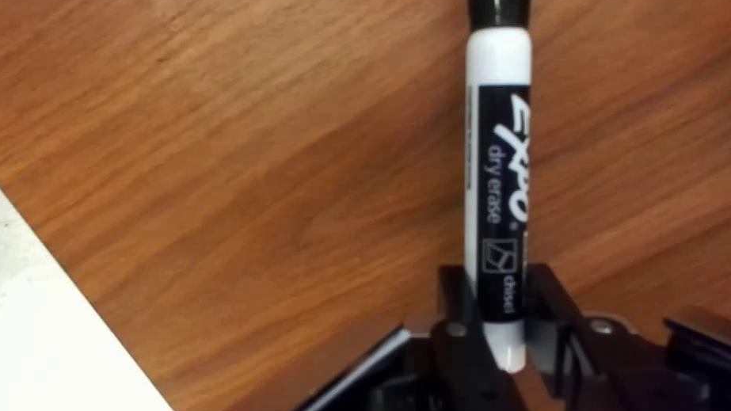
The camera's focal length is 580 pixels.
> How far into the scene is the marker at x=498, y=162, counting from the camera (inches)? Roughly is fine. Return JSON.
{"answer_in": 6}
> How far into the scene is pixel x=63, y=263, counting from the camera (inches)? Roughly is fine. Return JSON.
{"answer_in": 9}
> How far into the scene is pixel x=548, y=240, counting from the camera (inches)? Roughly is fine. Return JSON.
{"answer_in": 8}
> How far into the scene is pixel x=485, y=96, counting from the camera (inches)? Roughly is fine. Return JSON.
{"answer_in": 6}
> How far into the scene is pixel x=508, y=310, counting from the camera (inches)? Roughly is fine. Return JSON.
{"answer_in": 6}
